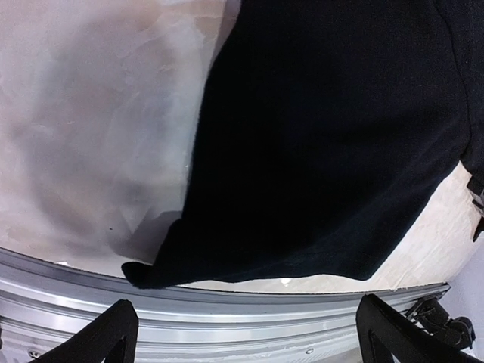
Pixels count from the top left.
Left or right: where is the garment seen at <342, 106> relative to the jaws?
I'm going with right.

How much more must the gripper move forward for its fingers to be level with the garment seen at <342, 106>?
4.6 cm forward.

